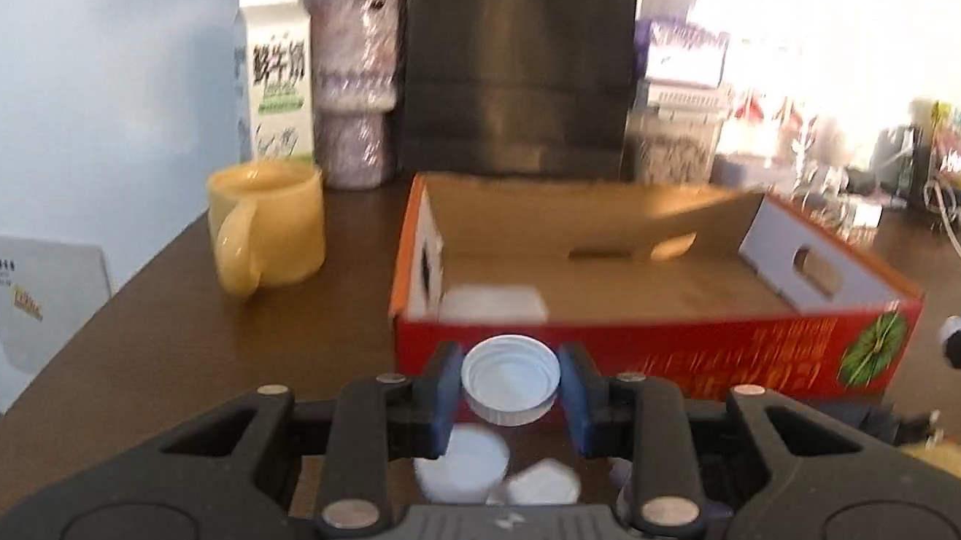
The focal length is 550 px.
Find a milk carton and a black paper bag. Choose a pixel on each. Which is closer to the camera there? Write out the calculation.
Milk carton: at (273, 78), depth: about 51.9 cm
Black paper bag: at (520, 49), depth: about 59.0 cm
Depths: 51.9 < 59.0
Closer to the camera: milk carton
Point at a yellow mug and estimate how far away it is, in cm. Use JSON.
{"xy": [268, 225], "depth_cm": 37.2}
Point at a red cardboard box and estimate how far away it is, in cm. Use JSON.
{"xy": [633, 347], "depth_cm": 25.3}
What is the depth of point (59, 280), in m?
0.75
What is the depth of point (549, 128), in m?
0.62
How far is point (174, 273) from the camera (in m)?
0.40
